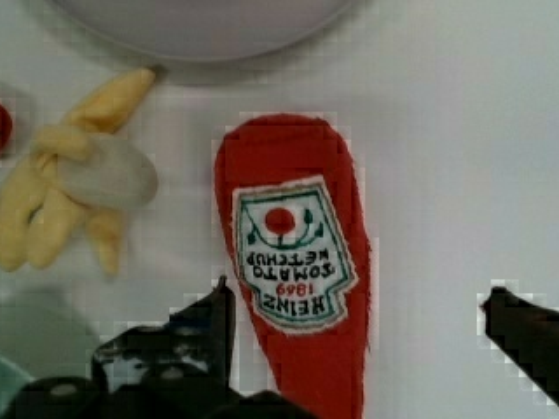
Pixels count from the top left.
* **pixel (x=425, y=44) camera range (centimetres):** 29.4
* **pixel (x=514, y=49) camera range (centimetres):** 29.7
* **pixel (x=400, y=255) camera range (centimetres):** 29.2
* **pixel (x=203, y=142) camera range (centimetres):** 29.3
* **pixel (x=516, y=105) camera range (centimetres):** 29.7
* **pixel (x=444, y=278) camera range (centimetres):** 29.2
